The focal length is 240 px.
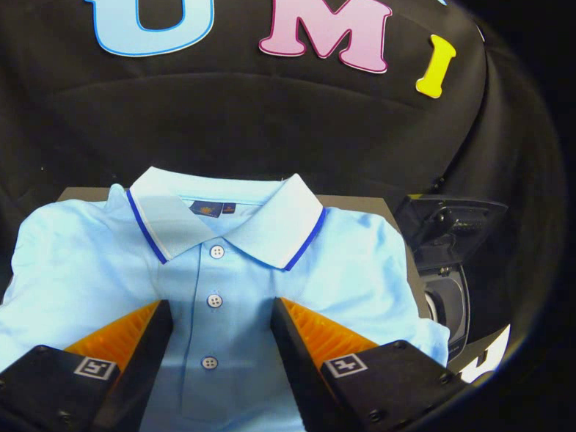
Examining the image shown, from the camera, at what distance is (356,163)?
0.826 metres

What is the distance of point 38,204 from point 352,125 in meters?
1.175

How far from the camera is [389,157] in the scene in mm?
829

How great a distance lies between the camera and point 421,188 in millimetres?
1028

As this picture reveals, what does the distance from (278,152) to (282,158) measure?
2.8cm

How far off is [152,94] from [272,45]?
340 mm

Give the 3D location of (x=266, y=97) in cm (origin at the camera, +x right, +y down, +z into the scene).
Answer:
(-3.8, -36.2, 55.8)

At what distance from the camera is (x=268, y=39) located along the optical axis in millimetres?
415

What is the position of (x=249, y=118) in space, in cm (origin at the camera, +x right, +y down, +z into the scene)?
(-9.5, -31.0, 59.8)

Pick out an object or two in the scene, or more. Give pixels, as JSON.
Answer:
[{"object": "table", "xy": [372, 203]}]

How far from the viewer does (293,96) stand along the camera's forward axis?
0.573 meters

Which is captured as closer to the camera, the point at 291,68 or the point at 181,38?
the point at 181,38

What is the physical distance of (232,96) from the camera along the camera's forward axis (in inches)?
20.80

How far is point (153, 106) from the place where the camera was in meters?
0.474

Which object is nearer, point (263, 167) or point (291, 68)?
point (291, 68)

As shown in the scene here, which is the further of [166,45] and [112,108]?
[112,108]

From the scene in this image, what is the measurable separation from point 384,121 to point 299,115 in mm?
313

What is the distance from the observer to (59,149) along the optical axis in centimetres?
44.2
